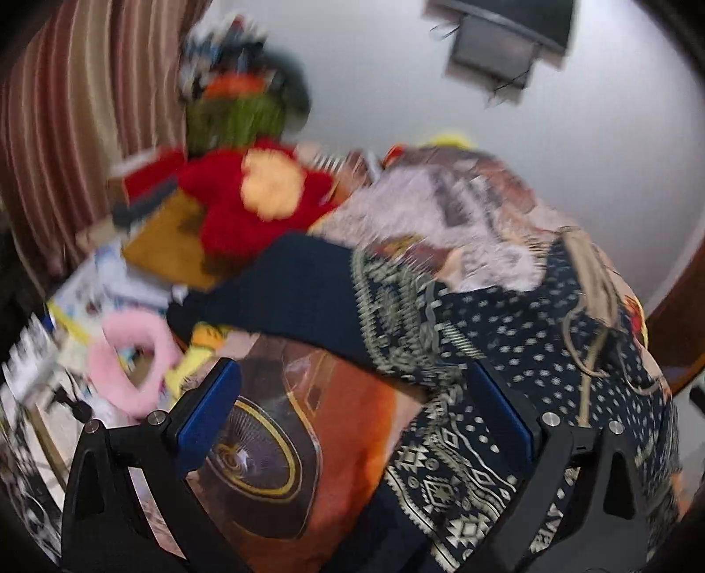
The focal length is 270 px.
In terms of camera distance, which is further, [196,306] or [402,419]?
[196,306]

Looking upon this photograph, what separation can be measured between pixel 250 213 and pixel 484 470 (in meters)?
0.445

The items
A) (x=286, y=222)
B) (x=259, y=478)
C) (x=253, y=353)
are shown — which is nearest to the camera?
(x=259, y=478)

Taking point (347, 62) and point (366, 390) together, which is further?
point (347, 62)

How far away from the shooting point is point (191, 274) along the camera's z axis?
0.378 m

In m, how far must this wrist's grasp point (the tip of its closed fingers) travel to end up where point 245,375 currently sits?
0.116

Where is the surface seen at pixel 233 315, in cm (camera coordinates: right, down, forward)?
(-11.4, 3.1, 23.9)

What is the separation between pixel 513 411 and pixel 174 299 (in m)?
0.451

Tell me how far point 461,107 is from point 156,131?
1.617 metres

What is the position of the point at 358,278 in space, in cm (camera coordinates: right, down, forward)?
(0.4, -0.4, 27.9)

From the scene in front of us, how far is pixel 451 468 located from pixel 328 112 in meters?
1.633

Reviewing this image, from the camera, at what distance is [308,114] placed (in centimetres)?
136.8

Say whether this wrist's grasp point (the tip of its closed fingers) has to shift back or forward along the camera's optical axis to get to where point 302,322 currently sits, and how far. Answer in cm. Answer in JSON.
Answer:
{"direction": "forward", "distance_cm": 9.9}

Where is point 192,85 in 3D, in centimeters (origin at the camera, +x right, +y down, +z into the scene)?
(-82.0, -100.6, 91.2)

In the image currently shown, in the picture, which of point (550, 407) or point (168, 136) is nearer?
point (550, 407)

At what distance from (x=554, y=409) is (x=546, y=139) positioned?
1.445m

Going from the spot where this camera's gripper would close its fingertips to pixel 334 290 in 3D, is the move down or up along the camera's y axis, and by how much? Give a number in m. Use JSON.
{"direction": "up", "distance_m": 0.028}

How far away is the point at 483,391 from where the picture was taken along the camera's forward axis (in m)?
0.094

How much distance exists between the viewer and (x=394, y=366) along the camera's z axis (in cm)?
23.8

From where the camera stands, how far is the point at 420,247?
1.283 ft

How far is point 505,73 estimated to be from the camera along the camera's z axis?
0.845 meters

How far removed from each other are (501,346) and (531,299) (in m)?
0.085

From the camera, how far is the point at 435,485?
191mm

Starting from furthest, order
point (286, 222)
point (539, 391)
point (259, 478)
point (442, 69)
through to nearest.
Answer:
point (442, 69), point (286, 222), point (539, 391), point (259, 478)

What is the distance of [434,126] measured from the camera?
1.227 m

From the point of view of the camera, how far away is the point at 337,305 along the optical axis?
24.8 centimetres

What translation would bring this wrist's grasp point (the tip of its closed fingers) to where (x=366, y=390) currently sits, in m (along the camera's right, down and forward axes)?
(0.011, 0.058, 0.091)
